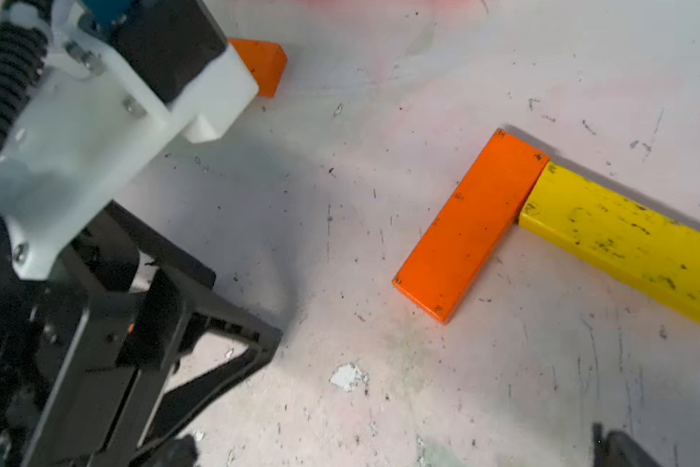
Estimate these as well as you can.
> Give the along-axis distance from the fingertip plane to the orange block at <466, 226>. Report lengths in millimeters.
130 millimeters.
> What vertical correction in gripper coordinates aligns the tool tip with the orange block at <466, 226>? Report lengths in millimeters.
31 millimeters down.
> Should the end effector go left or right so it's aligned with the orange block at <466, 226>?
Right.
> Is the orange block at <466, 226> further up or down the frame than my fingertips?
Up.
